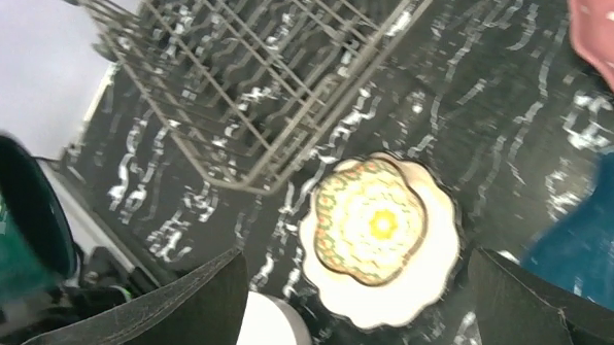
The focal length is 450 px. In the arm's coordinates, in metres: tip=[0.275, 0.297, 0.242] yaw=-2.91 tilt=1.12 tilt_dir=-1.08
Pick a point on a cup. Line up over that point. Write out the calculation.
Cup: pixel (2, 253)
Where the gripper would land: (489, 268)
Offset right in the picture ~ -0.169 m
Offset up in the picture ~ 0.005 m
Picture right, in the arm's axes = (cos(yaw), sin(yaw)) = (cos(-2.91), sin(-2.91)) = (-0.973, -0.230)
Picture up, in the arm's axes = (-sin(yaw), cos(yaw)) = (0.230, -0.973)
Move = offset right * picture right + offset up * picture up = -0.169 * (-0.973, -0.230) + 0.005 * (0.230, -0.973) = (0.166, 0.034) m
New position = tip + move = (0.275, 0.297) + (0.166, 0.034) = (0.441, 0.331) m
Distance to move = sqrt(0.166**2 + 0.034**2) = 0.169 m
Lined up before the move (within 0.02 m)? 0.169 >= 0.02, so no
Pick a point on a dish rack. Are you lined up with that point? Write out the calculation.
Dish rack: pixel (257, 32)
Where the gripper would land: (489, 268)
Offset right in the picture ~ -0.231 m
Offset up in the picture ~ 0.261 m
Picture right, in the arm's axes = (cos(yaw), sin(yaw)) = (cos(-2.91), sin(-2.91)) = (-0.973, -0.230)
Picture up, in the arm's axes = (-sin(yaw), cos(yaw)) = (0.230, -0.973)
Move = offset right * picture right + offset up * picture up = -0.231 * (-0.973, -0.230) + 0.261 * (0.230, -0.973) = (0.285, -0.201) m
New position = tip + move = (0.275, 0.297) + (0.285, -0.201) = (0.560, 0.096) m
Distance to move = sqrt(0.285**2 + (-0.201)**2) = 0.349 m
Lined up (within 0.02 m)? 0.349 >= 0.02, so no
